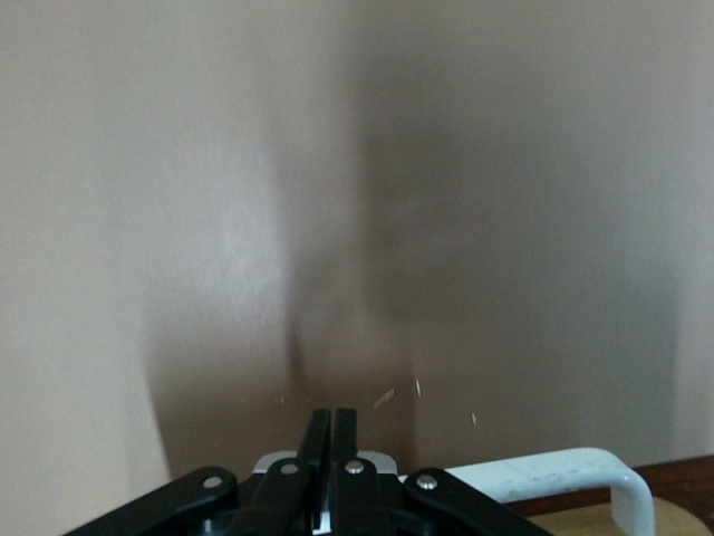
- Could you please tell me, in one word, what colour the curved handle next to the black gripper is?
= White
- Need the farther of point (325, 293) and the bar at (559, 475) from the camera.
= point (325, 293)
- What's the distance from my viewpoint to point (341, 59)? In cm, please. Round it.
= 25
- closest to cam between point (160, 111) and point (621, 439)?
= point (160, 111)
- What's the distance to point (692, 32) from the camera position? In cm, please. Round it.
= 26
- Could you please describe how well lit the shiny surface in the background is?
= It is dimly and unevenly lit, with a soft bright patch on the left and darker shadows elsewhere.
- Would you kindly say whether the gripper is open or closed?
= The gripper is closed, or very nearly so, with its two fingertips together.
